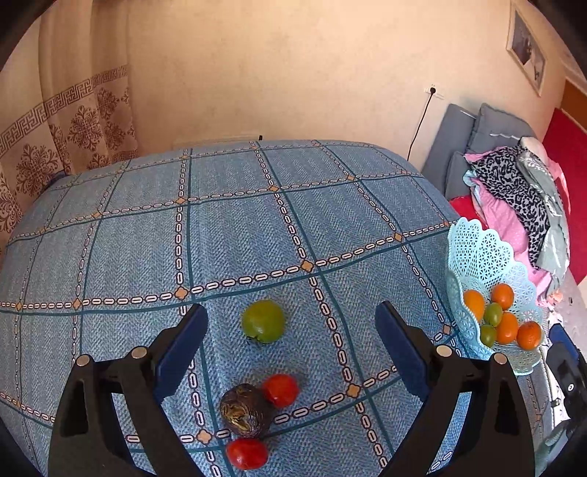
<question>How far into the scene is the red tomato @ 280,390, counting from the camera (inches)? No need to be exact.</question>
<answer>Around 5 in.</answer>
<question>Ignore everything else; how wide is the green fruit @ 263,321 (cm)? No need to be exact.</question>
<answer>My estimate is 3 cm.</answer>
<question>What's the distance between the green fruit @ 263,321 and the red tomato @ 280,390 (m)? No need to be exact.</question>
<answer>My estimate is 0.05 m.</answer>
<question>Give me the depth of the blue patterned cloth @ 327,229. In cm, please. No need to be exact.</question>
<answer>Maybe 26 cm.</answer>
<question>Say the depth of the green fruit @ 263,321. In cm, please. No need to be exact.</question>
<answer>Maybe 16 cm.</answer>
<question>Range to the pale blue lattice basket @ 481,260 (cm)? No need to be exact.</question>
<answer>Close to 24 cm.</answer>
